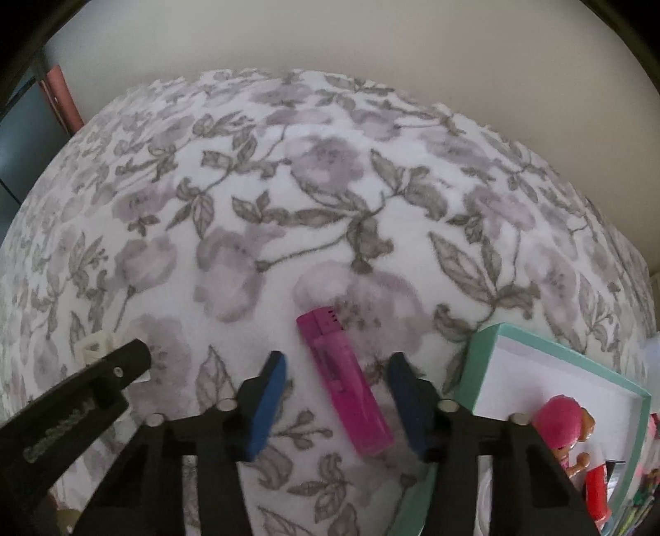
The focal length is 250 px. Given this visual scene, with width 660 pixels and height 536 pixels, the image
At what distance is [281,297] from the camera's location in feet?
0.462

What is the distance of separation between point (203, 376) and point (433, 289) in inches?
5.65

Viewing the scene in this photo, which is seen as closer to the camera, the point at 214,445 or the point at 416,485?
the point at 214,445

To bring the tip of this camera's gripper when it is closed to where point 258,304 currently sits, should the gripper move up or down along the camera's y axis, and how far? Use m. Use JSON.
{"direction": "up", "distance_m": 0.029}

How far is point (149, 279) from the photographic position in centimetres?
14.2

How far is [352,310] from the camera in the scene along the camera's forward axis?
139mm

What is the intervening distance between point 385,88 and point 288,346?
1.042 feet

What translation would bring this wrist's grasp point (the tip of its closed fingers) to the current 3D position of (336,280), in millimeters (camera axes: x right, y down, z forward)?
(0, -42, 16)

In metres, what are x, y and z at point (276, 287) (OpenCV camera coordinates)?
(-0.033, -0.002, 0.143)

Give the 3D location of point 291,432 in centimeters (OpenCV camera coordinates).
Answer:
(-2.3, 7.3, 11.5)

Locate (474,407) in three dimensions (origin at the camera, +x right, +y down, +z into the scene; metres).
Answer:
(0.062, 0.052, 0.092)

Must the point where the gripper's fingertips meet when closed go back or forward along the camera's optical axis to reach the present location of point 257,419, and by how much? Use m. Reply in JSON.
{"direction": "back", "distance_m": 0.055}

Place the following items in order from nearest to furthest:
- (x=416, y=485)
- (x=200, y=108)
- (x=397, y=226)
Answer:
(x=416, y=485) < (x=397, y=226) < (x=200, y=108)

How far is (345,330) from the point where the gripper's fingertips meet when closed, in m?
0.017

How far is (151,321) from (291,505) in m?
0.139

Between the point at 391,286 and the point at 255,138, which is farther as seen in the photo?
the point at 255,138

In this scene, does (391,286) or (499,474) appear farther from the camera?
(391,286)

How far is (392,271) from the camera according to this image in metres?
0.148

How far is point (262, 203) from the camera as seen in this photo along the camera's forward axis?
164 millimetres

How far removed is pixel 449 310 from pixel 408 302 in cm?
2.6

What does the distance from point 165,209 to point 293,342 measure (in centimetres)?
15.1

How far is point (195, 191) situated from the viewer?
0.169 m

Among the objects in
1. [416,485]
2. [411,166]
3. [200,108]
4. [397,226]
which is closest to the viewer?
[416,485]

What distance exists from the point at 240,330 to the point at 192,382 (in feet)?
0.141

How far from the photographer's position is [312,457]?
110 mm

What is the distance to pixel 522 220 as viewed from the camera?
169 millimetres

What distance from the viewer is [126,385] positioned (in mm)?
88
